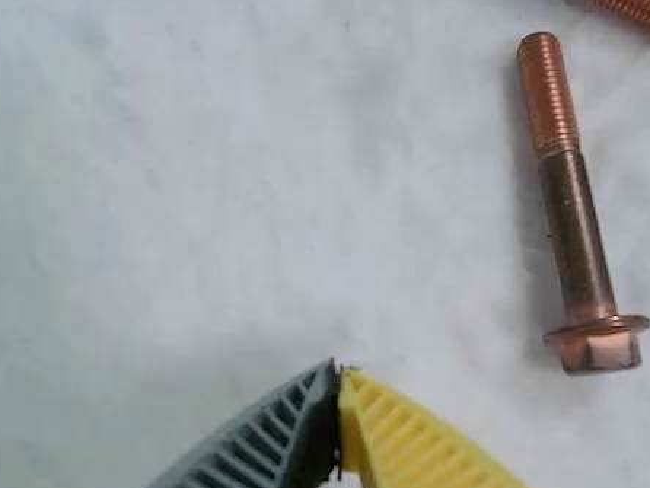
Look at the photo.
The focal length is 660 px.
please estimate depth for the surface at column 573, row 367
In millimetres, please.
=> Around 138 mm
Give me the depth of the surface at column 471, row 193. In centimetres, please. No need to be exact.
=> Around 16 cm
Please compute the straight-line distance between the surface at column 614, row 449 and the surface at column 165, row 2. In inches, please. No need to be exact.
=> Around 6 in
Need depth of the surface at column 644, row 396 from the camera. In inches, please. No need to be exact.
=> Around 6 in
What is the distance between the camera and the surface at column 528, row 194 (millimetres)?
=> Around 154 mm
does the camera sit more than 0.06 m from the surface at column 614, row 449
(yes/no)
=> Yes
